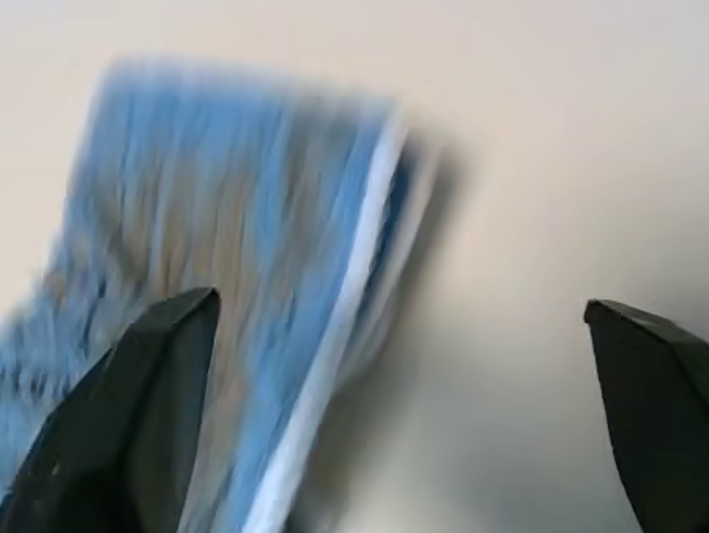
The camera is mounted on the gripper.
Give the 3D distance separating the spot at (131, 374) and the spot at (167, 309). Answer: About 2.2cm.
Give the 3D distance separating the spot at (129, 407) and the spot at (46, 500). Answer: About 1.6cm.
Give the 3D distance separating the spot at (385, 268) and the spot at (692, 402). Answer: About 12.3cm.
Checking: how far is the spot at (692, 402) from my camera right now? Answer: About 8.6cm.
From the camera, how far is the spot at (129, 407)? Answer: About 8.0cm.
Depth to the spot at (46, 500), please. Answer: About 6.6cm.
